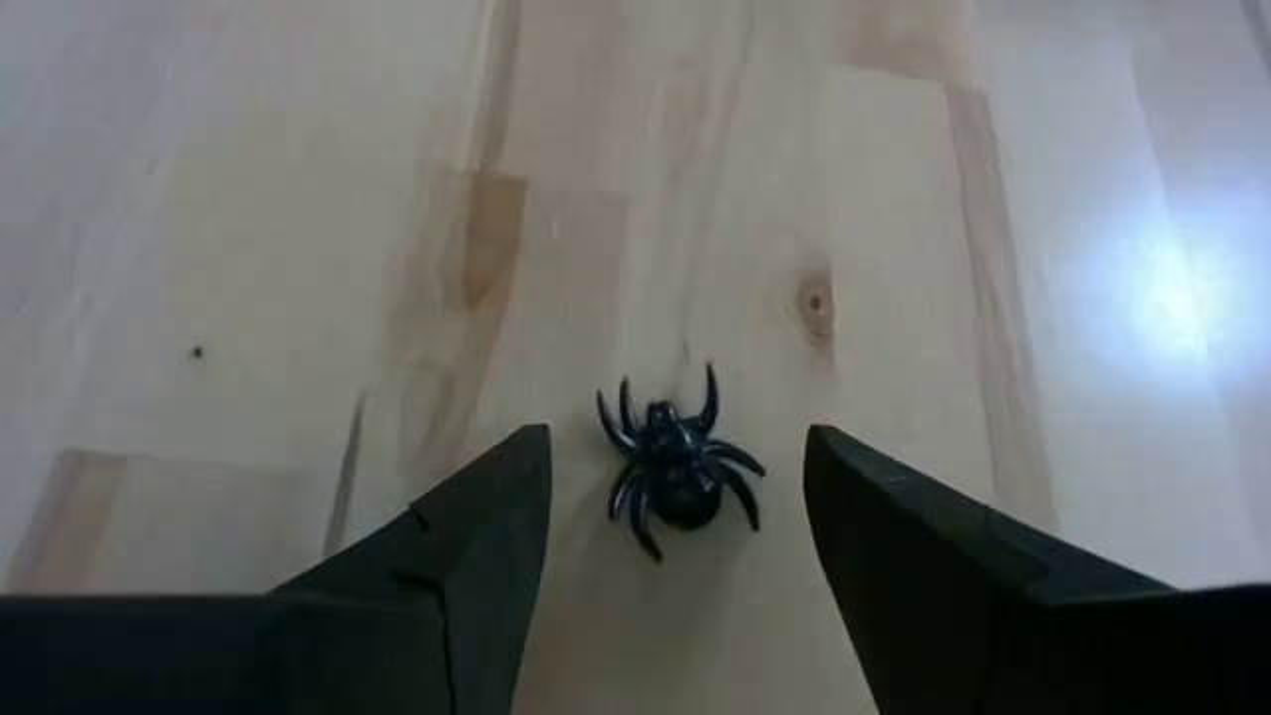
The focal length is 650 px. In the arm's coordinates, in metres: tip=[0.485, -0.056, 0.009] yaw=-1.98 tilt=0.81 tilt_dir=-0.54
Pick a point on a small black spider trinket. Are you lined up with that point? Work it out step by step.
Small black spider trinket: at (676, 477)
Spot straight below the gripper: (686, 466)
Error right in the picture ~ -0.001 m
Error up in the picture ~ -0.002 m
Picture right, in the arm's axes = (cos(yaw), sin(yaw)) = (cos(-1.98), sin(-1.98)) = (-0.398, -0.917)
Picture up, in the arm's axes = (-sin(yaw), cos(yaw)) = (0.917, -0.398)
Move = error right * picture right + error up * picture up = -0.001 * (-0.398, -0.917) + (-0.002) * (0.917, -0.398) = (-0.001, 0.002) m
Goal = tip + move = (0.485, -0.056) + (-0.001, 0.002) = (0.484, -0.054) m
Distance to move = sqrt((-0.001)**2 + 0.002**2) = 0.002 m
Lined up (within 0.02 m)? 0.002 < 0.02, so yes
